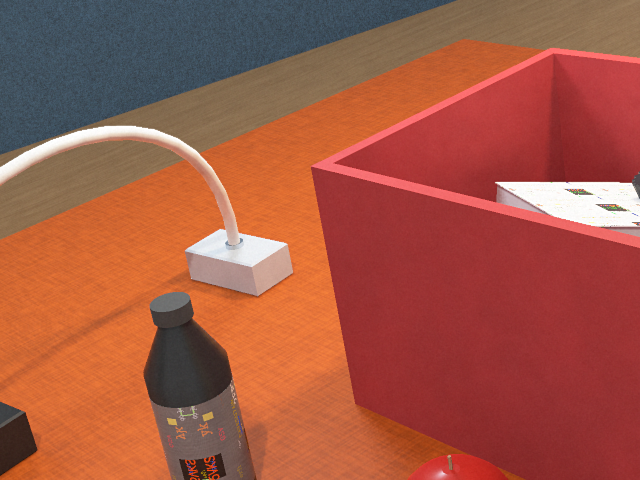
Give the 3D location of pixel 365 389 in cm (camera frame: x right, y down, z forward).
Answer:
(3.8, 12.5, 101.7)

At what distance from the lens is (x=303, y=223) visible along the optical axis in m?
1.40

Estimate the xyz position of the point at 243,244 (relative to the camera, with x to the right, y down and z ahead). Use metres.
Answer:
(-0.080, 0.005, 1.282)

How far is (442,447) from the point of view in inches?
37.78

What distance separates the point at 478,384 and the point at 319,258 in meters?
0.43

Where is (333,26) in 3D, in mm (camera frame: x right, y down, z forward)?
(55, -862, 4922)

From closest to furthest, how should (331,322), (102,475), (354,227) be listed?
(354,227) < (102,475) < (331,322)

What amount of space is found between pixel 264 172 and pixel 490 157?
1.798 feet

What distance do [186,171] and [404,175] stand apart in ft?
2.20

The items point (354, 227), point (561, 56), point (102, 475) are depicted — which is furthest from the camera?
point (561, 56)

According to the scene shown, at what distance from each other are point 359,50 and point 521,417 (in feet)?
13.08

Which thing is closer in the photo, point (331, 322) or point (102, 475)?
point (102, 475)

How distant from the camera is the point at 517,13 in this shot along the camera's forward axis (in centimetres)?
486.2

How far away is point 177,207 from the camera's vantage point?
1.51m

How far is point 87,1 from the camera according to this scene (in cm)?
436.3

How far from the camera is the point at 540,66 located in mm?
1091

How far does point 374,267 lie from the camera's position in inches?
36.96

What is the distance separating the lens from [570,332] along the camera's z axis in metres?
0.81

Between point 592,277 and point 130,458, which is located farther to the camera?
point 130,458

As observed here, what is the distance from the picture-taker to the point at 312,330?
1.17 m

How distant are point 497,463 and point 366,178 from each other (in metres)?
0.24

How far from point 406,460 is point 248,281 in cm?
35.4
